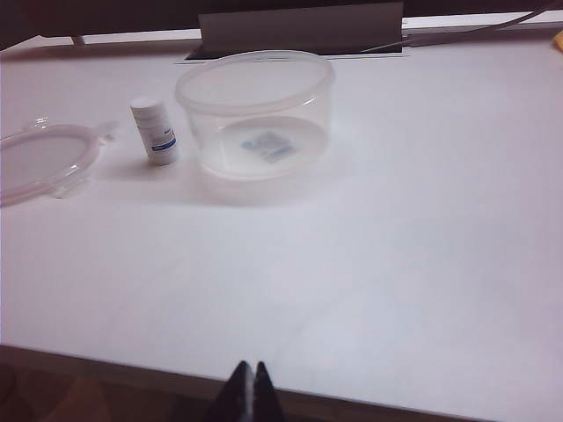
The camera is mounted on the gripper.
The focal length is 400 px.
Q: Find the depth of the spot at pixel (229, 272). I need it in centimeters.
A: 27.2 centimeters
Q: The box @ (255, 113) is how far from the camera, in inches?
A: 12.8 inches
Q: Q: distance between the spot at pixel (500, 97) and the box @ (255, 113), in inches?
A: 11.5 inches
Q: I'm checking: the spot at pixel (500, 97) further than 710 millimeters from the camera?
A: no
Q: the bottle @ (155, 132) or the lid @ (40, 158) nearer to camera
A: the bottle
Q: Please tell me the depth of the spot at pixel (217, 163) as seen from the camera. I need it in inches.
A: 14.8 inches
